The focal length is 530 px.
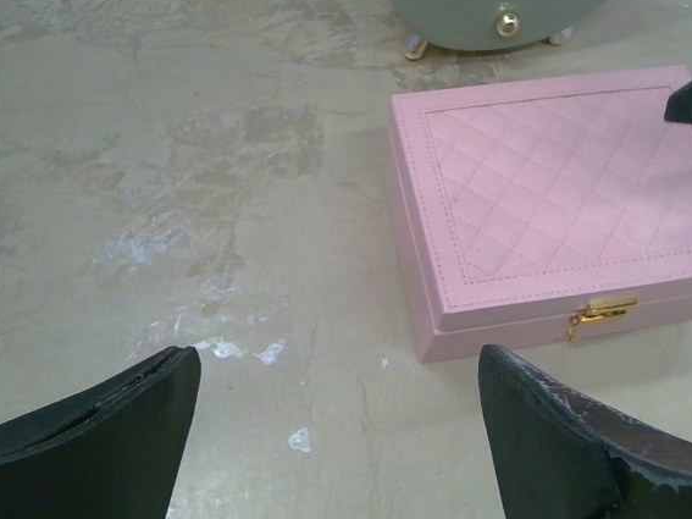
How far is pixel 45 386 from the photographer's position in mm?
397

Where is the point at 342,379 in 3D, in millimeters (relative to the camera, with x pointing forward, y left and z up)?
(397, 2, -91)

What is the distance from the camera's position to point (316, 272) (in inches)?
17.09

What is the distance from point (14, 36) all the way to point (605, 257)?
59.5cm

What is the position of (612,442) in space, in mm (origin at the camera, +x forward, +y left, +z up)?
(78, -41, -28)

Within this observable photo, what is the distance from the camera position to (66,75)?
52.5 cm

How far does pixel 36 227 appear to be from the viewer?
0.454 metres

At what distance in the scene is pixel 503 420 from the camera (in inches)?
4.80

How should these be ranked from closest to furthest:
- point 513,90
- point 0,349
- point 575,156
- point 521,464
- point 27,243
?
1. point 521,464
2. point 575,156
3. point 513,90
4. point 0,349
5. point 27,243

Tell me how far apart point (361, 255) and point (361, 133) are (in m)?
0.126

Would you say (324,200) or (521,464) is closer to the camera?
(521,464)

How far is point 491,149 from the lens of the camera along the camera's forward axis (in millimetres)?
357

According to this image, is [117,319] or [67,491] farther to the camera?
[117,319]

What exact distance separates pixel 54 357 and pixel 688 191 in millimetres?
474

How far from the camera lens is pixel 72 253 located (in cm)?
44.3

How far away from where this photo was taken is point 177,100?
510 millimetres

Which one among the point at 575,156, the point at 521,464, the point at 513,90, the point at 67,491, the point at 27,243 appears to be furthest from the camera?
the point at 27,243

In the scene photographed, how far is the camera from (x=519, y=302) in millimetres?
310

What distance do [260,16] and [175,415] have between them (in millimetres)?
522

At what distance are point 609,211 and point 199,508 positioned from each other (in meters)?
0.342

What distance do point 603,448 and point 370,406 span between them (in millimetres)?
325

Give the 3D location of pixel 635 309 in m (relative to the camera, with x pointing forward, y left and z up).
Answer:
(0.344, -0.195, -0.034)

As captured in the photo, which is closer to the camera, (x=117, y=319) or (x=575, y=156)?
(x=575, y=156)
